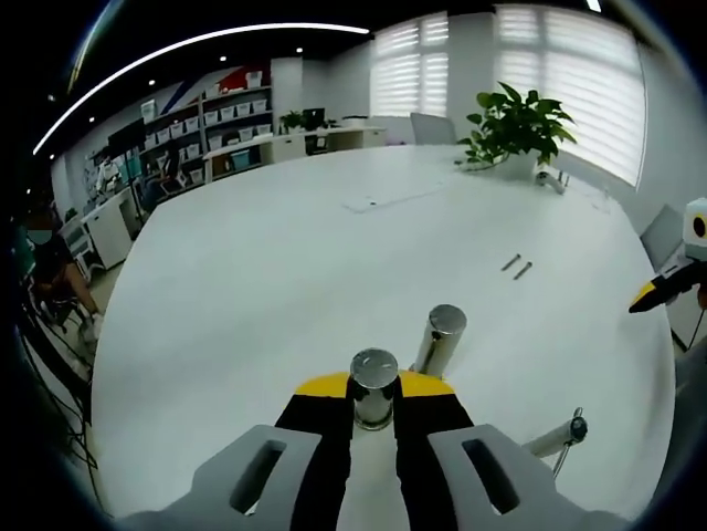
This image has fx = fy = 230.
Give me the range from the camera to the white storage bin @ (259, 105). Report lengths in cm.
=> Around 336.3 cm
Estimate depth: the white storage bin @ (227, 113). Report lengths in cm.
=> Around 309.3 cm
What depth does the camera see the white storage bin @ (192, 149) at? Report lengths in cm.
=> Around 309.2 cm
